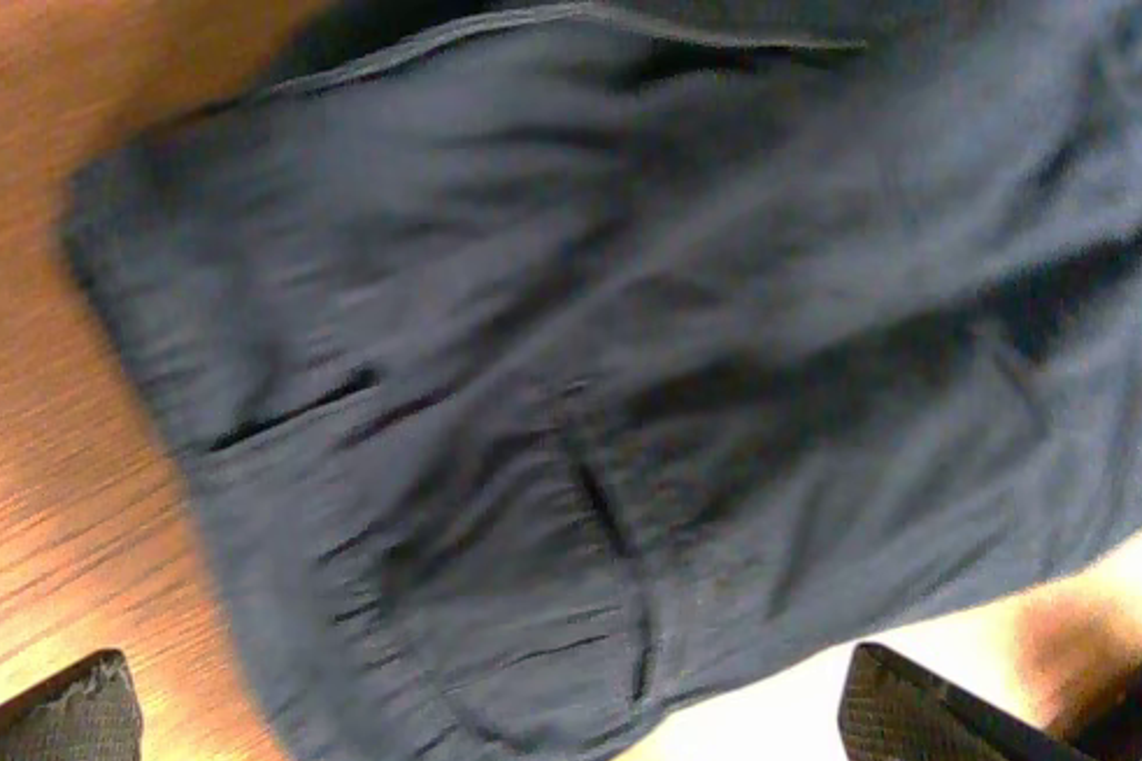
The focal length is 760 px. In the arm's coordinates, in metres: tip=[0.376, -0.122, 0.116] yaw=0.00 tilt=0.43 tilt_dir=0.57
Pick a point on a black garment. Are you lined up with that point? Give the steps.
Black garment: pixel (671, 326)
Where the gripper would land: (336, 454)
Offset right in the picture: about 0.099 m
Offset up in the picture: about 0.031 m
Picture right, in the arm's axes = (cos(yaw), sin(yaw)) = (cos(0.00), sin(0.00)) = (1.000, 0.000)
Picture up, in the arm's axes = (-sin(yaw), cos(yaw)) = (0.000, 1.000)
Move = offset right * picture right + offset up * picture up = 0.099 * (1.000, 0.000) + 0.031 * (0.000, 1.000) = (0.099, 0.031) m
Target = tip + move = (0.376, -0.122) + (0.099, 0.031) = (0.475, -0.091) m
Distance to move = sqrt(0.099^2 + 0.031^2) = 0.104 m
Lined up (within 0.02 m)? 0.104 >= 0.02, so no
